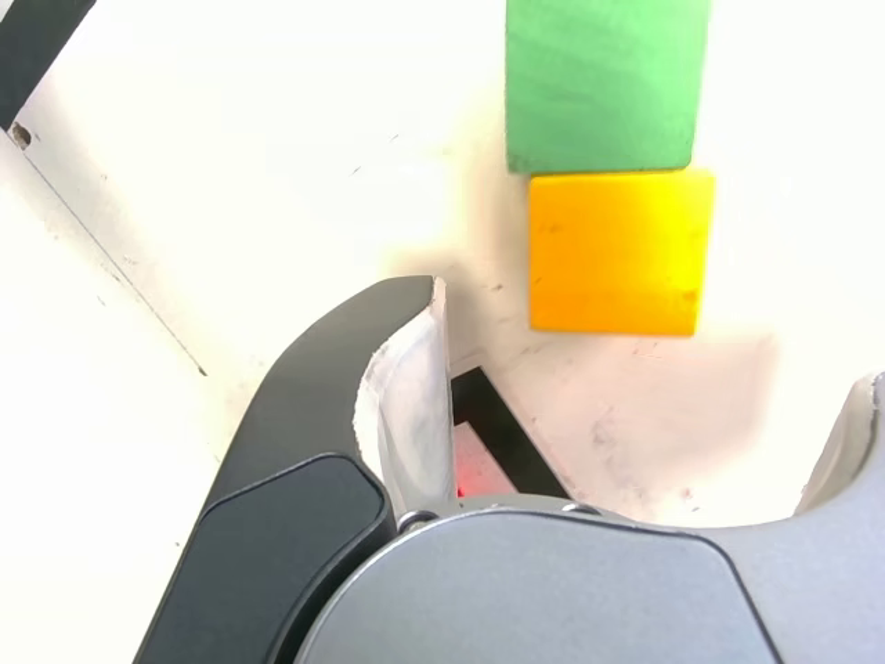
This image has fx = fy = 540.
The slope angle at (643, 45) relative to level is 1 degree.
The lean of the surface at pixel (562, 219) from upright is 87 degrees.
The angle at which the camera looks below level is 60 degrees.
